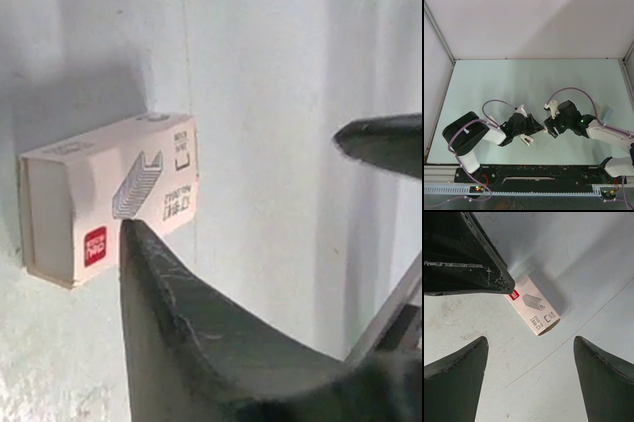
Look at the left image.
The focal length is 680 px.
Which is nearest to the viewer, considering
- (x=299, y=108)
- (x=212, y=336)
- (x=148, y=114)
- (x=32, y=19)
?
(x=212, y=336)

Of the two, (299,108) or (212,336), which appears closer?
(212,336)

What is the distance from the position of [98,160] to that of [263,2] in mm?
126

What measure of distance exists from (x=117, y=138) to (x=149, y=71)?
35 mm

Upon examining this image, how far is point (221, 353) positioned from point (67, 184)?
0.080 meters

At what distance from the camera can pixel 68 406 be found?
189mm

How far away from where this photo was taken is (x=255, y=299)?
29.5 centimetres

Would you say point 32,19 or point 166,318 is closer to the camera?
point 166,318

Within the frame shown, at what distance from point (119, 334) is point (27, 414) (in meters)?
0.041

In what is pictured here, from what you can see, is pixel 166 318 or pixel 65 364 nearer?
pixel 166 318

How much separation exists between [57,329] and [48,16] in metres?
0.081

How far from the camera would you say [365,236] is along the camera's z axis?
0.427m

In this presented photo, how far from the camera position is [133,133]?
0.568ft

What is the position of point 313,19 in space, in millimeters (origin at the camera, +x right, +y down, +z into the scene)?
(43, -82, 300)

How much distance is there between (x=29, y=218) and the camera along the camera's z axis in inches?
6.14

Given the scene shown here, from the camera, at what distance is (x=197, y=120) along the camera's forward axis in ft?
0.740

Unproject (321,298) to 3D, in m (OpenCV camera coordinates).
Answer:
(0.054, 0.044, 0.375)

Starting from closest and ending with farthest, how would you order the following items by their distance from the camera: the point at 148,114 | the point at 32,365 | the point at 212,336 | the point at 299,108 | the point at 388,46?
1. the point at 212,336
2. the point at 32,365
3. the point at 148,114
4. the point at 299,108
5. the point at 388,46

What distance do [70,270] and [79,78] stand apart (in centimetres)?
4.9

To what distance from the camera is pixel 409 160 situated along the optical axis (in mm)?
191

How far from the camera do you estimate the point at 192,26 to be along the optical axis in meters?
0.213

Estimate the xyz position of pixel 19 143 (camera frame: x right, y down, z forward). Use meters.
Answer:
(-0.044, -0.016, 0.152)

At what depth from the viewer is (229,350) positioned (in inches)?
3.20
